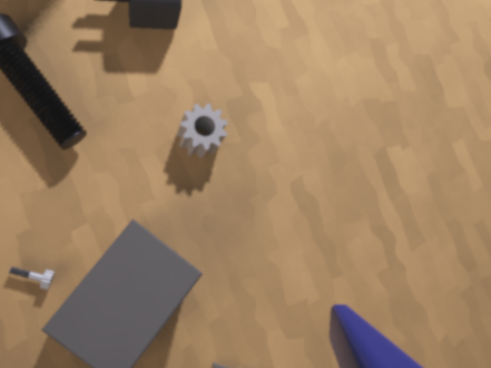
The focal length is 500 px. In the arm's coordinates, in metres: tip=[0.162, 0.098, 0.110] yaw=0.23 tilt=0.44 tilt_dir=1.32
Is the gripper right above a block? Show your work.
Block: at (123, 302)
Spot straight below the gripper: (123, 301)
Error right in the image: about -0.001 m
Error up in the image: about 0.000 m
Image right, in the arm's axes = (cos(yaw), sin(yaw)) = (cos(0.23), sin(0.23)) = (0.974, 0.228)
Image up, in the arm's axes = (-sin(yaw), cos(yaw)) = (-0.228, 0.974)
Move = error right * image right + error up * image up = -0.001 * (0.974, 0.228) + 0.000 * (-0.228, 0.974) = (-0.001, 0.000) m
Target = tip + move = (0.162, 0.098) + (-0.001, 0.000) = (0.161, 0.098) m
Distance to move = sqrt((-0.001)^2 + 0.000^2) = 0.001 m
Lined up (within 0.02 m)? 0.001 < 0.02, so yes
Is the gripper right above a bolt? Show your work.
Bolt: at (35, 276)
Spot straight below the gripper: (123, 301)
Error right in the image: about -0.043 m
Error up in the image: about 0.011 m
Image right, in the arm's axes = (cos(yaw), sin(yaw)) = (cos(0.23), sin(0.23)) = (0.974, 0.228)
Image up, in the arm's axes = (-sin(yaw), cos(yaw)) = (-0.228, 0.974)
Move = error right * image right + error up * image up = -0.043 * (0.974, 0.228) + 0.011 * (-0.228, 0.974) = (-0.044, 0.001) m
Target = tip + move = (0.162, 0.098) + (-0.044, 0.001) = (0.118, 0.099) m
Distance to move = sqrt((-0.044)^2 + 0.001^2) = 0.044 m
Lined up (within 0.02 m)? 0.044 >= 0.02, so no
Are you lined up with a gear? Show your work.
Gear: at (203, 122)
Spot straight below the gripper: (123, 301)
Error right in the image: about 0.038 m
Error up in the image: about 0.095 m
Image right, in the arm's axes = (cos(yaw), sin(yaw)) = (cos(0.23), sin(0.23)) = (0.974, 0.228)
Image up, in the arm's axes = (-sin(yaw), cos(yaw)) = (-0.228, 0.974)
Move = error right * image right + error up * image up = 0.038 * (0.974, 0.228) + 0.095 * (-0.228, 0.974) = (0.015, 0.101) m
Target = tip + move = (0.162, 0.098) + (0.015, 0.101) = (0.177, 0.199) m
Distance to move = sqrt(0.015^2 + 0.101^2) = 0.102 m
Lined up (within 0.02 m)? 0.102 >= 0.02, so no
